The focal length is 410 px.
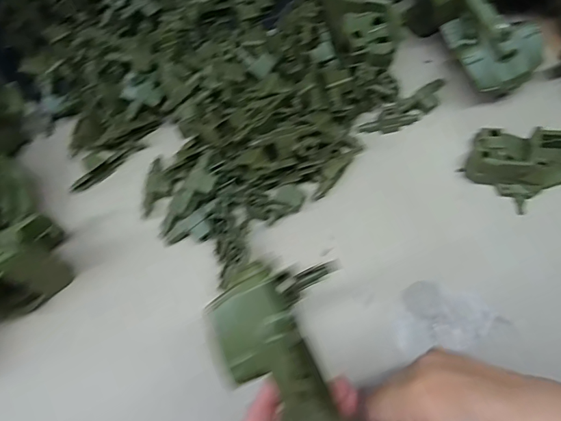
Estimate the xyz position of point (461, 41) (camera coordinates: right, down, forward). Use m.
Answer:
(0.200, -0.187, 0.428)

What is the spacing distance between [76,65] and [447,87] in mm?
435

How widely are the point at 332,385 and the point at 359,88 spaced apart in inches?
11.12

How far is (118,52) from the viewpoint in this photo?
0.462 meters

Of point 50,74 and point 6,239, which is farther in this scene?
point 50,74

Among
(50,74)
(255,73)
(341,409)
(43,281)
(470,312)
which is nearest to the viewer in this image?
(341,409)

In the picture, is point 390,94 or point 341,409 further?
point 390,94

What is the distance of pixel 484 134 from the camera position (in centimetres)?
39.6

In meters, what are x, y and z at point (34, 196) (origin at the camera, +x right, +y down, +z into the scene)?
(-0.248, -0.016, 0.445)

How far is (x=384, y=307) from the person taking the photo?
367 millimetres

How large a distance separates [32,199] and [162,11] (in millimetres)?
260

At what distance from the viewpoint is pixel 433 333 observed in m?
0.354

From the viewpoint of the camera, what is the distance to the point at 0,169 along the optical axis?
0.425m

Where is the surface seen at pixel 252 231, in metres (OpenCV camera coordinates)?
(-0.025, 0.020, 0.407)

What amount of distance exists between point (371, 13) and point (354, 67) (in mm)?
58

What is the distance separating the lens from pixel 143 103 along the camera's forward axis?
0.450 m

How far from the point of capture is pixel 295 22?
0.471 m

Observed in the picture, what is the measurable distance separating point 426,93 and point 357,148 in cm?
10.1

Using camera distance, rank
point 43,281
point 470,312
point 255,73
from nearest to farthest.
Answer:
point 470,312, point 43,281, point 255,73

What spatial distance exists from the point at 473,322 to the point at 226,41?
392 mm

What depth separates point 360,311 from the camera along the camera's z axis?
14.38 inches

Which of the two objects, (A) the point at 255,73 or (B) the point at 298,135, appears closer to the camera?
(B) the point at 298,135

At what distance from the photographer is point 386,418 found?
0.261 metres
